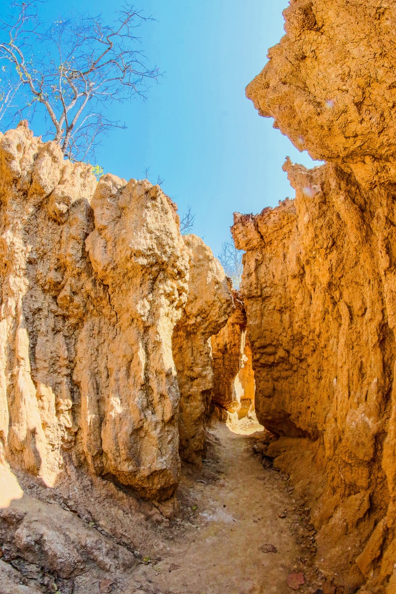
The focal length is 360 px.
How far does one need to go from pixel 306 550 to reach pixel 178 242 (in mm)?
5059

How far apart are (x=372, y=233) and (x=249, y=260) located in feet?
16.1

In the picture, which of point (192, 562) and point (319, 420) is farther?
point (319, 420)

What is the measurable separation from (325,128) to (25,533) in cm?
520

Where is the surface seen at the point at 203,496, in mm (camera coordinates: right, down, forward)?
(105, 3513, 6383)

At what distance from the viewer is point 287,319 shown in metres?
8.55

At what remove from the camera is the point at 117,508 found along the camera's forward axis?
198 inches

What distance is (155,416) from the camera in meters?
5.41

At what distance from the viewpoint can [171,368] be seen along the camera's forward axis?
5719mm

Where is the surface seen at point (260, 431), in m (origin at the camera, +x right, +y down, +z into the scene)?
(1.87, 4.01, 10.82)

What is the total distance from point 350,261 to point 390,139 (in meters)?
2.17

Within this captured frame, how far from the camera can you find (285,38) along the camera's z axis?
12.6ft

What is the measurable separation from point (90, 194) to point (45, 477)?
14.2 ft

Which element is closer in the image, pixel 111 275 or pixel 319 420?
pixel 111 275

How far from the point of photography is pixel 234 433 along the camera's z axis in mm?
10781

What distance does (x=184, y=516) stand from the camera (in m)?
5.71

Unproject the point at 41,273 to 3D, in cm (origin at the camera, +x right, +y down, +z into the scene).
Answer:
(-232, -35, 539)

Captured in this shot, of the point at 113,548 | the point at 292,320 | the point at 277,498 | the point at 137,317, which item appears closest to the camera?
the point at 113,548

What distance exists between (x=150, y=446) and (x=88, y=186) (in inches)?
170

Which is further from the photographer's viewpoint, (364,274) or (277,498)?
(277,498)

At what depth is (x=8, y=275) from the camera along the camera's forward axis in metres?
5.14

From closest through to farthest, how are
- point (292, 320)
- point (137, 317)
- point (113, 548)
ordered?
point (113, 548)
point (137, 317)
point (292, 320)

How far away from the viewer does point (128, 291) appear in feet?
18.6
